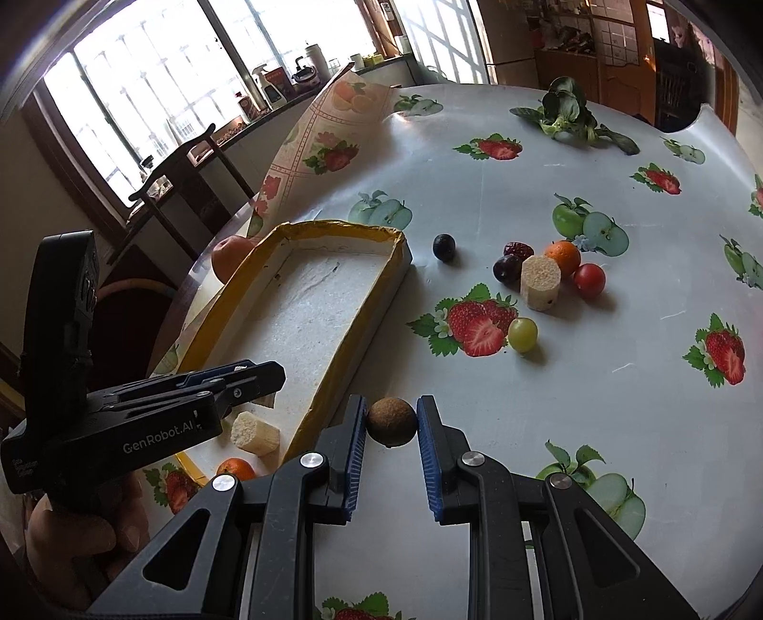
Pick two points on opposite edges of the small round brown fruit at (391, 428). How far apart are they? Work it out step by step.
Actual span ≈ 2.0 cm
Opposite edges: (391, 397), (391, 447)
Span in pixels = 447 - 397 = 50 px
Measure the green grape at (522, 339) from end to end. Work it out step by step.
Actual span ≈ 2.7 cm
Opposite edges: (522, 317), (522, 353)
Span in pixels = 353 - 317 = 36 px
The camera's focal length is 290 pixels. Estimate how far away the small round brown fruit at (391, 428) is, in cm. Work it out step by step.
Distance = focal length * actual span / span in pixels = 290 * 2.0 / 50 = 11.6 cm
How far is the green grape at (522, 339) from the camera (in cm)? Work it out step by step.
Distance = focal length * actual span / span in pixels = 290 * 2.7 / 36 = 21.8 cm
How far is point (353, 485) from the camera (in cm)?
7.6
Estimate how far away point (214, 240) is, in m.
0.616
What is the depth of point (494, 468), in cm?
7.4
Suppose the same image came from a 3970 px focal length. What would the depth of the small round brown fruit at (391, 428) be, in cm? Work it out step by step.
Distance = focal length * actual span / span in pixels = 3970 * 2.0 / 50 = 158.8 cm
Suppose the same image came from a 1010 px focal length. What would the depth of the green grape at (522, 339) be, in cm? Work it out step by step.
Distance = focal length * actual span / span in pixels = 1010 * 2.7 / 36 = 75.8 cm
